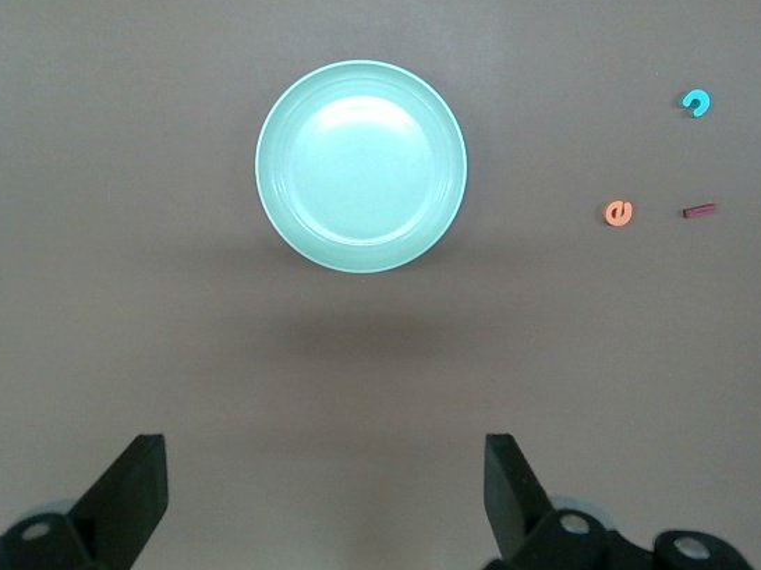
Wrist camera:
Point to a green plate, then give the depth in m.
=> 361,167, 0.524 meters
